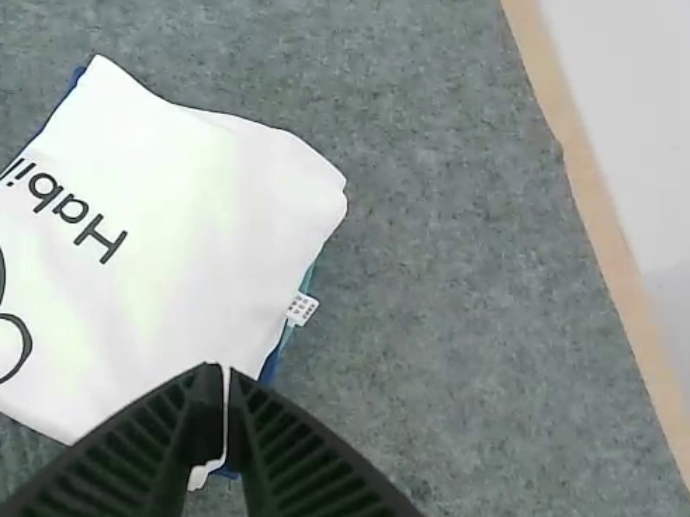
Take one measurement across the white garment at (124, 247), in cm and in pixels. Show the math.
Real size ≈ 15.7 cm
Edge pixels: (32, 426), (196, 111)
Apparent size = sqrt((196 - 32)^2 + (426 - 111)^2) = 355 px
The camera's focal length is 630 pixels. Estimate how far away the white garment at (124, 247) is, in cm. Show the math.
Depth = focal length * real size / apparent size = 630 * 15.7 / 355 = 27.9 cm
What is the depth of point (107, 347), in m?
0.255
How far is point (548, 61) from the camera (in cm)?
49.7
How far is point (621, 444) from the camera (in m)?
0.423
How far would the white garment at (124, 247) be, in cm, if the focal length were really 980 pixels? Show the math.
Depth = focal length * real size / apparent size = 980 * 15.7 / 355 = 43.3 cm
